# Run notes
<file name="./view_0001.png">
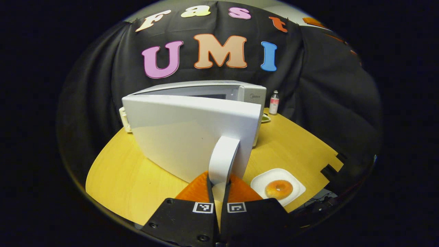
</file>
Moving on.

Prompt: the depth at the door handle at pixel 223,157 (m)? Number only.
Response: 0.099

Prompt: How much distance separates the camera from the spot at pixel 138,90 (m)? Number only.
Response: 0.572

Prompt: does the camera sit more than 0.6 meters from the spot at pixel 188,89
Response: no

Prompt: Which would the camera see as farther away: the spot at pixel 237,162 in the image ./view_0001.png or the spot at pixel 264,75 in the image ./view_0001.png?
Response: spot at pixel 264,75 in the image ./view_0001.png

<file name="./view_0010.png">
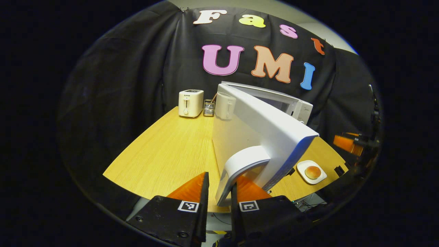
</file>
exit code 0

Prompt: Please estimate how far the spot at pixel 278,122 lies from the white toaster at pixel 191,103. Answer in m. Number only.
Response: 0.545

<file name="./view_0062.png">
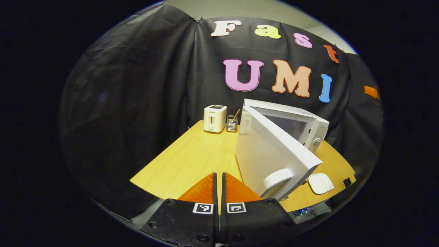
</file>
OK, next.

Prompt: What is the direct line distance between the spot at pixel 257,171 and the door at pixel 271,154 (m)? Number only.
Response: 0.078

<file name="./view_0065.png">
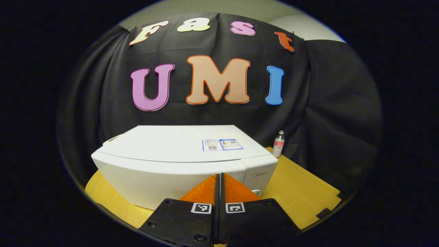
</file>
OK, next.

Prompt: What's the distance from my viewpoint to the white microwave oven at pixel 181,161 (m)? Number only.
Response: 0.168

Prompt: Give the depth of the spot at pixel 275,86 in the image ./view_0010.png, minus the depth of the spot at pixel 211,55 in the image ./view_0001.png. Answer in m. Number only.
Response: 0.169

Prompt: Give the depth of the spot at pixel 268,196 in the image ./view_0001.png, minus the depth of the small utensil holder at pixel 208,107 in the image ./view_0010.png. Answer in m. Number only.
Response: -0.528

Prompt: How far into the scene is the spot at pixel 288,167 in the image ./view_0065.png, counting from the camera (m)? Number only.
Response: 0.464

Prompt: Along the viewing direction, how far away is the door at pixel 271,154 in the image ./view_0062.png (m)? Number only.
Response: 0.196

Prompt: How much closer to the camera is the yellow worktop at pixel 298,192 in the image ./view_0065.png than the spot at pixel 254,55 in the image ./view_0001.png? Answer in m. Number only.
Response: 0.307

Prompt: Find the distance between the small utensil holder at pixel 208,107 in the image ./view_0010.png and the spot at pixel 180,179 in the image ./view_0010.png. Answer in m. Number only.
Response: 0.552

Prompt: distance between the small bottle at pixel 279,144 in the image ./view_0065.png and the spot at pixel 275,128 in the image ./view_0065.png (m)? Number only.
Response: 0.148

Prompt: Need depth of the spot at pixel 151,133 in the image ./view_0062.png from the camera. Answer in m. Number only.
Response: 0.618

